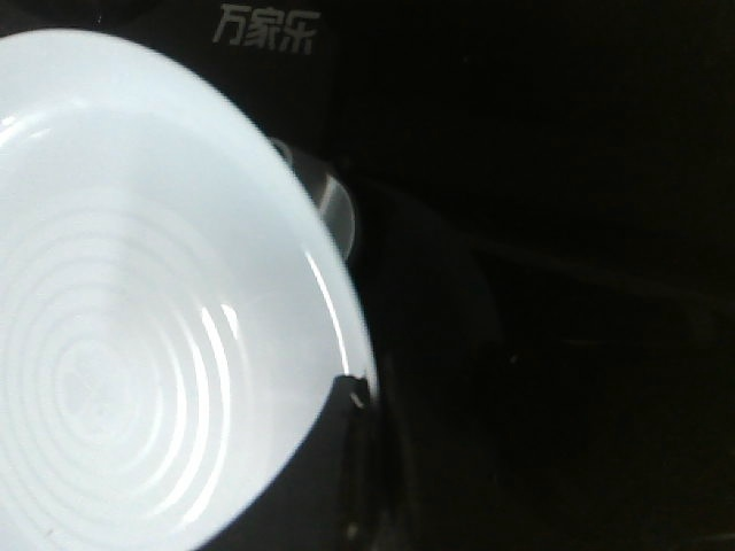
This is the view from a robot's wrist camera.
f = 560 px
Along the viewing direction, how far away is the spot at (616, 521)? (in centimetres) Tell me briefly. The range from the camera to the spot at (616, 521) is 14.3 centimetres.
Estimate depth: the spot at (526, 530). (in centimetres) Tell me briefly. The spot at (526, 530) sits 6.0 centimetres from the camera.
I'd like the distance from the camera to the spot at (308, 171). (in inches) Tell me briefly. The distance between the lens and the spot at (308, 171) is 6.2 inches.
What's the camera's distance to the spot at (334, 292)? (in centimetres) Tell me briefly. Seen from the camera, the spot at (334, 292) lies at a depth of 12.0 centimetres.
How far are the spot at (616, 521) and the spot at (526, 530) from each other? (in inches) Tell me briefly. The straight-line distance between the spot at (616, 521) and the spot at (526, 530) is 4.0 inches.
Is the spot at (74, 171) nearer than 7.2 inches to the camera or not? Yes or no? yes
